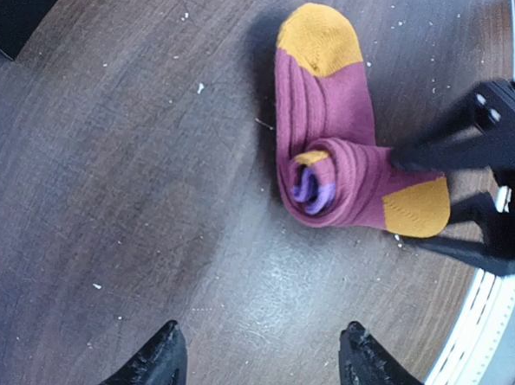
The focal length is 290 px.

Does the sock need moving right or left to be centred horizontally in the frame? left
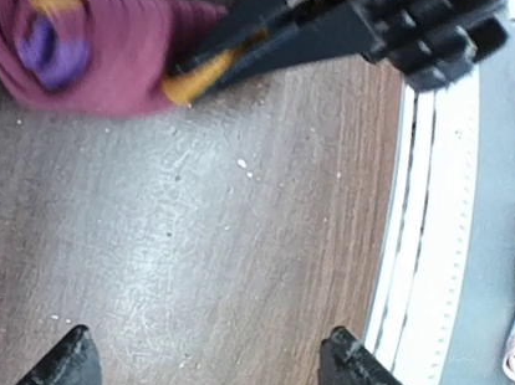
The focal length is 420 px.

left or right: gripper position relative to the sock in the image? right
